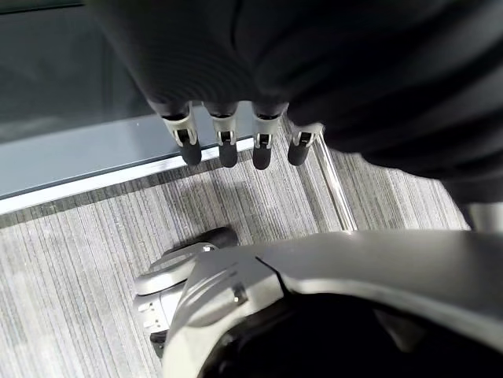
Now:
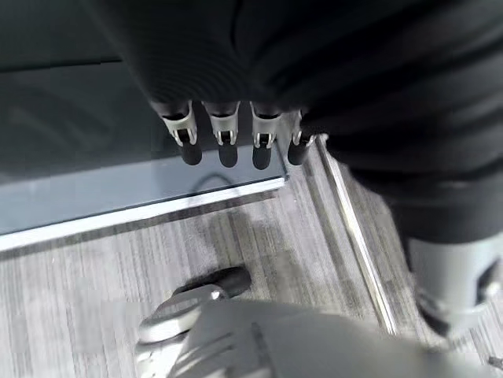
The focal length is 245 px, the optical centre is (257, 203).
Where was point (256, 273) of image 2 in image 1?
[242, 233]
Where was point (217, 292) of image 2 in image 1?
[208, 247]
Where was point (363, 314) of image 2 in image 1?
hidden
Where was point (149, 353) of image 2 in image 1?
[148, 303]
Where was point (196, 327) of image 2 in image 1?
[194, 272]
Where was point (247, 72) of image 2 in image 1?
on the gripper
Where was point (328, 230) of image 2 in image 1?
[309, 187]
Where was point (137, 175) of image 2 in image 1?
[110, 136]
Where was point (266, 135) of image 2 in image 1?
on the gripper
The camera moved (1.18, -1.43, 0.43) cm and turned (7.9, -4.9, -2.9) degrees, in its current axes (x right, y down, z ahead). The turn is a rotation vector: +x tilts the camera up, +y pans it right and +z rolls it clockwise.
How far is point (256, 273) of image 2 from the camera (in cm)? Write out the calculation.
Same point in image 1: (242, 233)
Lens distortion: small
Without the rotation = (242, 233) rotated by (-7.9, 4.9, 2.9) degrees = (260, 268)
Parallax in y = 268 - 273 = -5 px, too small to triangulate
Depth by eye ≈ 62.1 cm
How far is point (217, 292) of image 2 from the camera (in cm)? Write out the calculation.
Same point in image 1: (208, 247)
Lens distortion: small
Without the rotation = (208, 247) rotated by (-7.9, 4.9, 2.9) degrees = (225, 280)
Parallax in y = 280 - 292 = -12 px
Pixels from centre = 280 - 203 = 77 px
Depth = (focal length × move down - pixels from centre × move ahead) / parallax = (245 × (-1.43) - 77 × 0.43) / (-12) = (-350.35 - 33.11) / (-12) = -383.46 / (-12) = 32.0 cm
